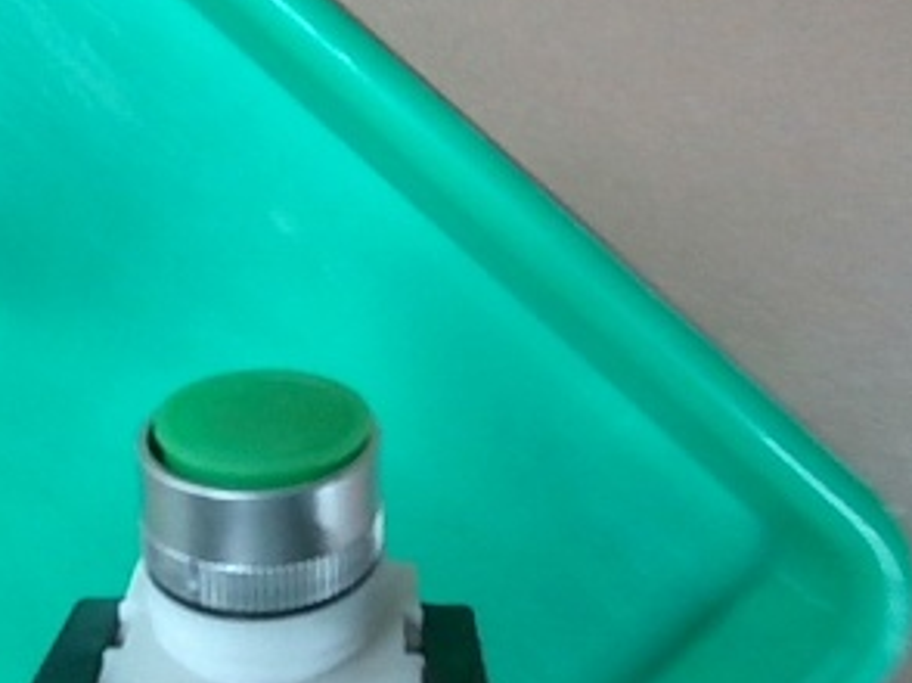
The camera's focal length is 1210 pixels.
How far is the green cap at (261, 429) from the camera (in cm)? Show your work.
True span ≈ 2.6 cm
Endpoints: (150, 429), (370, 429)
Apparent span = 370 - 150 = 220 px
Distance = focal length * true span / apparent span = 1210 * 2.6 / 220 = 14.3 cm
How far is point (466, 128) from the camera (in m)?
0.226
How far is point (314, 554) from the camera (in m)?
0.136
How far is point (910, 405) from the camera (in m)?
0.247
